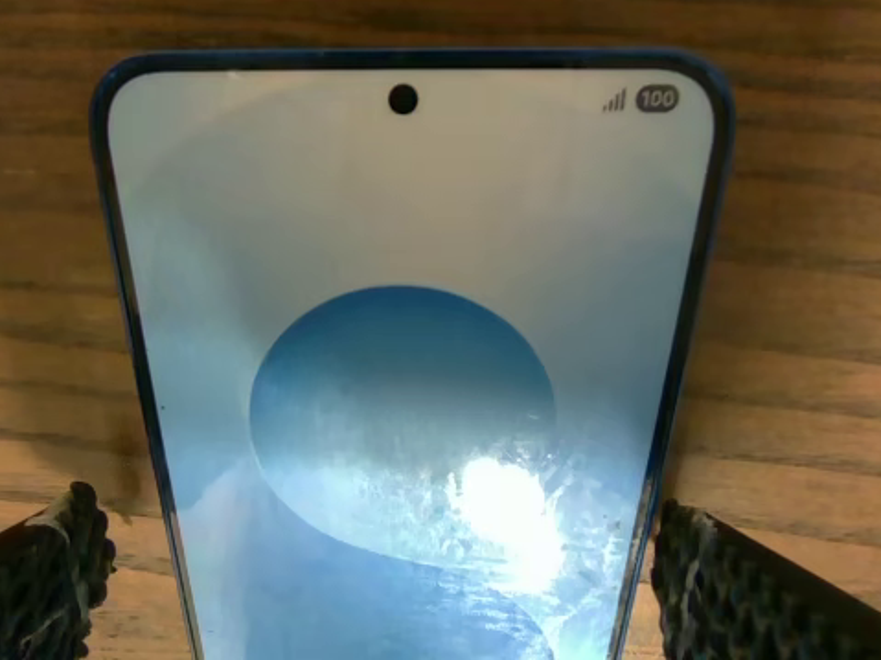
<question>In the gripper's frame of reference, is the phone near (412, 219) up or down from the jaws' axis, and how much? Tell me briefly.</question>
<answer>Should be 2 inches up.</answer>
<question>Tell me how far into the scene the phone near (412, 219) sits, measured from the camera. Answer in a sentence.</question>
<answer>I'd estimate 3 inches.</answer>
